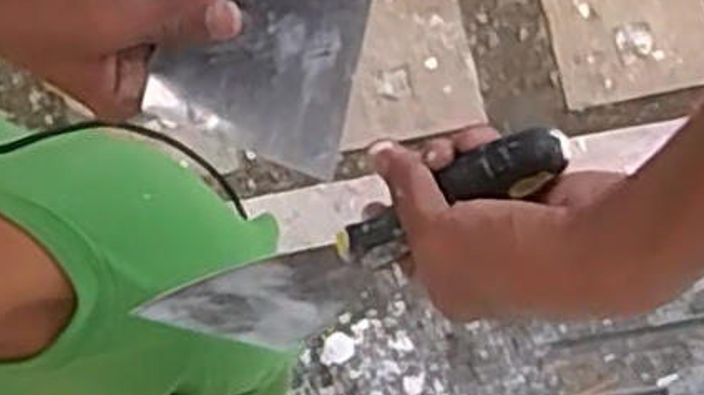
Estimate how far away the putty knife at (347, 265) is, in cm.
50.5
